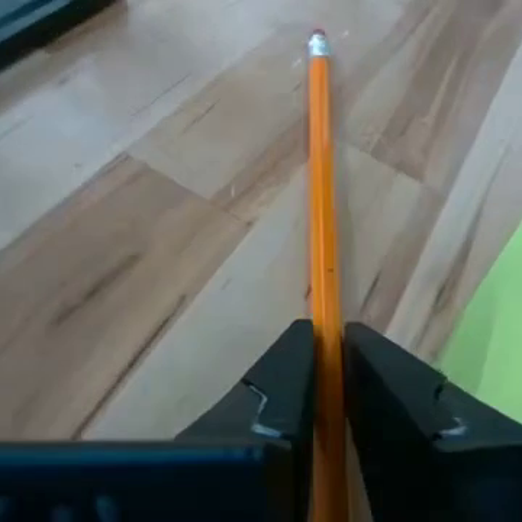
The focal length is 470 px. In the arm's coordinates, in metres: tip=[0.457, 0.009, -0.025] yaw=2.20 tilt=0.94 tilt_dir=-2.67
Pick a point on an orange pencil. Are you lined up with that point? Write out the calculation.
Orange pencil: at (319, 190)
Where the gripper would land, going straight down: (336, 347)
Gap right in the picture ≈ -0.008 m
Gap up in the picture ≈ 0.032 m
Picture right, in the arm's axes = (cos(yaw), sin(yaw)) = (cos(2.20), sin(2.20)) = (-0.589, 0.808)
Picture up, in the arm's axes = (-sin(yaw), cos(yaw)) = (-0.808, -0.589)
Move = gap right · picture right + gap up · picture up = -0.008 · (-0.589, 0.808) + 0.032 · (-0.808, -0.589) = (-0.021, -0.025) m
Target = tip + move = (0.457, 0.009) + (-0.021, -0.025) = (0.436, -0.016) m
Distance to move = √((-0.021)² + (-0.025)²) = 0.033 m
Lined up (within 0.02 m)? 0.033 ≥ 0.02, so no
